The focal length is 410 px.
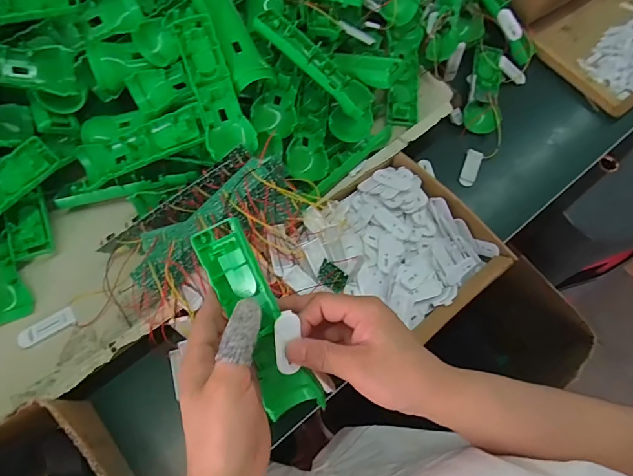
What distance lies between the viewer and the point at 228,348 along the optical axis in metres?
0.258

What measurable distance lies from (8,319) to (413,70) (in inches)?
21.41

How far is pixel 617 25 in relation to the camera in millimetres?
575

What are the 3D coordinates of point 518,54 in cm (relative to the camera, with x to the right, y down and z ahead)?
(28.2, -25.6, 57.0)

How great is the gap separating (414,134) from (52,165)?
40.6 cm

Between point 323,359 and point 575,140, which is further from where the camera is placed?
point 575,140

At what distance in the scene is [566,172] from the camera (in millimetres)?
575

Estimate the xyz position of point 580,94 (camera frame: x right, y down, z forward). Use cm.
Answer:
(37.8, -20.6, 58.6)

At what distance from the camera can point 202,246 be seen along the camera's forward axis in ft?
1.049

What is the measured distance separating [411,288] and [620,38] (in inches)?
19.13

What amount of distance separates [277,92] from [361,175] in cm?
13.7

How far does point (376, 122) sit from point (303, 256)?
0.226m

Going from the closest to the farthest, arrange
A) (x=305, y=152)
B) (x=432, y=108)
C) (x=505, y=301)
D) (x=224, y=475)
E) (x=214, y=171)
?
1. (x=224, y=475)
2. (x=214, y=171)
3. (x=305, y=152)
4. (x=432, y=108)
5. (x=505, y=301)

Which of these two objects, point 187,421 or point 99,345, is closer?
point 187,421

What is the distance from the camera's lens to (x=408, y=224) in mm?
466

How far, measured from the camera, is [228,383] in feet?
0.813

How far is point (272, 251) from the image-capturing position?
1.385 feet

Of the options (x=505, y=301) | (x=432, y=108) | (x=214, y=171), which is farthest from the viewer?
(x=505, y=301)

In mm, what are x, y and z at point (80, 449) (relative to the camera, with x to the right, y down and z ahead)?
(-194, 173, 335)

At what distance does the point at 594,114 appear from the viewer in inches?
22.61

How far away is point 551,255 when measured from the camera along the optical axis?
2.901ft

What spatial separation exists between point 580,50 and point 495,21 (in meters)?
0.139
